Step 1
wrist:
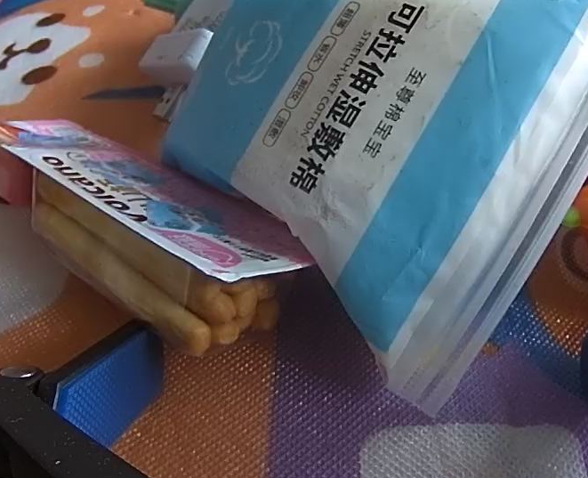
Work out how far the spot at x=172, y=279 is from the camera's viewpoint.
about 0.133 m
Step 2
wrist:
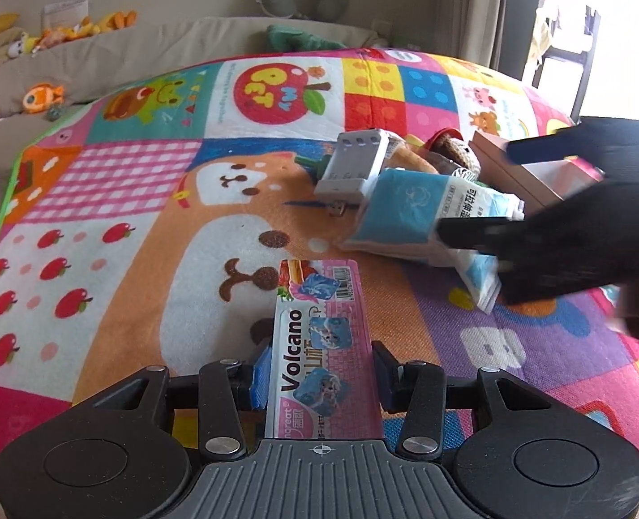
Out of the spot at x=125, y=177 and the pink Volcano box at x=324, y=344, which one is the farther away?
the spot at x=125, y=177
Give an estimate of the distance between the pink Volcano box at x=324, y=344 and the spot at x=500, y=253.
about 0.088 m
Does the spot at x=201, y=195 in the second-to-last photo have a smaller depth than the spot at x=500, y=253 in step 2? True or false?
false
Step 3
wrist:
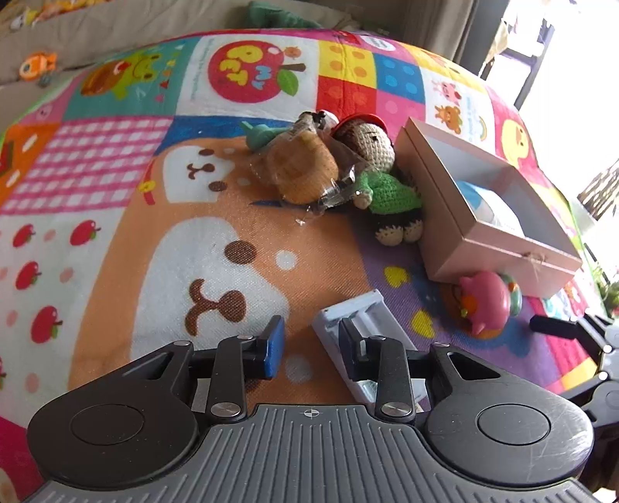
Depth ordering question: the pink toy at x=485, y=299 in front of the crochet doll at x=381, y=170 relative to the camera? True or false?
true
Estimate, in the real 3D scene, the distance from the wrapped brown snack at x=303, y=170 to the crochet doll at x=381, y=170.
about 0.074 m
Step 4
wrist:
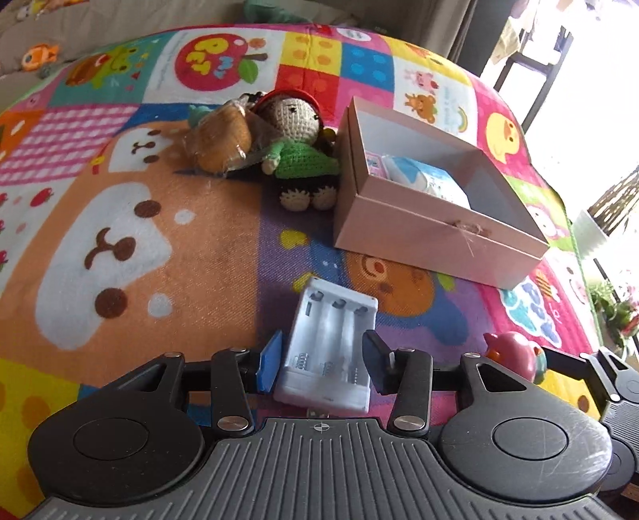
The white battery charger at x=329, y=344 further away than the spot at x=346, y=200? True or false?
false
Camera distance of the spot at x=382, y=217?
about 0.205 m
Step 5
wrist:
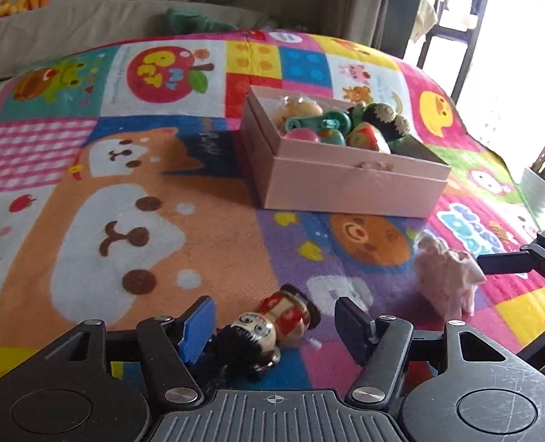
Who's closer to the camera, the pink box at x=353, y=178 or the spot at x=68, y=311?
the spot at x=68, y=311
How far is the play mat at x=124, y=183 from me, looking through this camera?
about 0.274 m
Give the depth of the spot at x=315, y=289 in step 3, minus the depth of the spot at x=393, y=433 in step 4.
0.134 m
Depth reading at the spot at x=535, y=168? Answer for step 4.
about 0.552 m
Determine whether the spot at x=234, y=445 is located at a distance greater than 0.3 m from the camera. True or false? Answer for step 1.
false
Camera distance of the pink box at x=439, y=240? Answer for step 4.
about 0.218 m
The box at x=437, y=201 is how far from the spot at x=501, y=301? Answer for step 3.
about 0.099 m
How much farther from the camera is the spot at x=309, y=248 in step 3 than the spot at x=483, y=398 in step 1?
0.071 m
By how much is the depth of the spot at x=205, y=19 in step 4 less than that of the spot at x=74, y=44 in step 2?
0.115 m
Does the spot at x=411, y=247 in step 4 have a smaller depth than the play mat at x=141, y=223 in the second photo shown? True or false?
true
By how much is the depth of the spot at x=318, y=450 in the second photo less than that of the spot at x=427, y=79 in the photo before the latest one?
0.400 m
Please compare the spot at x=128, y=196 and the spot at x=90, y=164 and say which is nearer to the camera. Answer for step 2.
the spot at x=128, y=196
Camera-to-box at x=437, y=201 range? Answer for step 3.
about 0.228 m
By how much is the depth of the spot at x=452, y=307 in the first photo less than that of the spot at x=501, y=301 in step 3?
0.054 m
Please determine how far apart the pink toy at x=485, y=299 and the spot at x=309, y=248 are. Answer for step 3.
about 0.142 m
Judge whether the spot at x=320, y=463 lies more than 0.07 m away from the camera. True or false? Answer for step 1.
true
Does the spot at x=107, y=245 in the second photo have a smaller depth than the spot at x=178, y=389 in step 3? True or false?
false
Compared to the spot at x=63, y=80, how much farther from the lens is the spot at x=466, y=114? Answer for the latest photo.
about 2.001 m
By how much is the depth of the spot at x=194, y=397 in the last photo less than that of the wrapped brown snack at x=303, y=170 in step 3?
0.167 m
